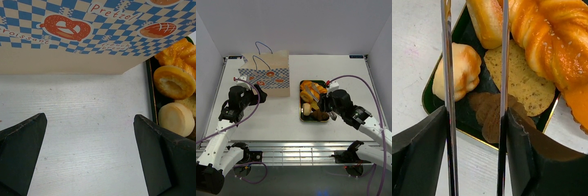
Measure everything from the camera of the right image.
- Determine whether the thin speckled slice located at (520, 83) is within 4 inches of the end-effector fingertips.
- no
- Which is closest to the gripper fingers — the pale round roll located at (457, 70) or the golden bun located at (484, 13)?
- the pale round roll
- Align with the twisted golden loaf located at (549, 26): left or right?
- right
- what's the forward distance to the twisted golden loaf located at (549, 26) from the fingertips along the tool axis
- 5.3 inches
